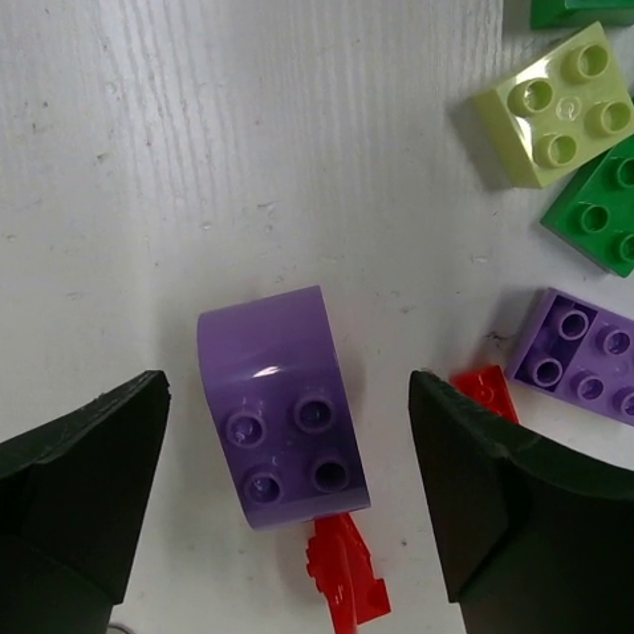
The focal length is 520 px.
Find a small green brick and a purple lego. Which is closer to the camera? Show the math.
Small green brick: pixel (614, 208), depth: about 15.6 cm
Purple lego: pixel (267, 354), depth: about 11.3 cm
Compare the depths: 11.3 < 15.6
Closer: purple lego
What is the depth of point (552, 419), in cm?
18.6
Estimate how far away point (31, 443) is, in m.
0.094
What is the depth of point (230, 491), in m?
0.190
